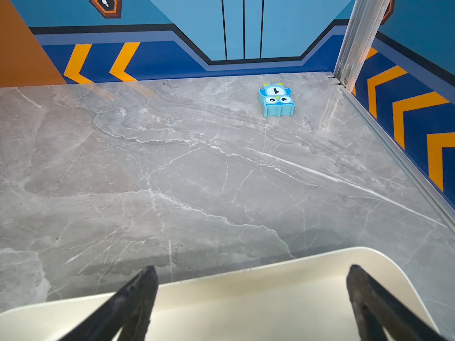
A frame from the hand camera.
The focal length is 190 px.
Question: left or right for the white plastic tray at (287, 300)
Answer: For the white plastic tray at (287, 300), it's right.

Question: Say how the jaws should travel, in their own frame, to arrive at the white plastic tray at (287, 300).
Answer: You'd move 2.7 cm right, 6.9 cm down and 3.0 cm forward.

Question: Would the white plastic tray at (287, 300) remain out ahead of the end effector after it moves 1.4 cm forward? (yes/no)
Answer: Yes

